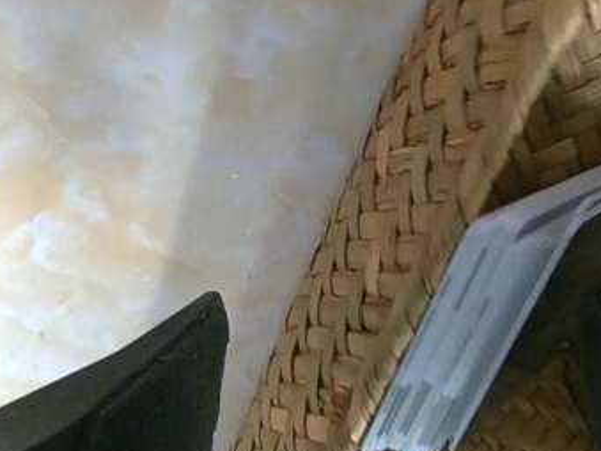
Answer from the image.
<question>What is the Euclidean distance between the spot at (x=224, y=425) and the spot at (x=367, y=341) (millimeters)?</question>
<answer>89 mm</answer>
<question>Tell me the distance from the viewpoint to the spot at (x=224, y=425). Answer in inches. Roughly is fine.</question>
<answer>9 in</answer>
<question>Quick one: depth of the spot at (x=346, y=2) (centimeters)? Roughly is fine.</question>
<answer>16 cm</answer>
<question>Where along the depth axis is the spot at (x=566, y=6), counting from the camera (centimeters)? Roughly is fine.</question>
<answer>11 cm</answer>
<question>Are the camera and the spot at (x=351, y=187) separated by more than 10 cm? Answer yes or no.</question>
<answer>yes</answer>
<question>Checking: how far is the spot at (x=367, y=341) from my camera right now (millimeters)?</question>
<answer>145 mm</answer>
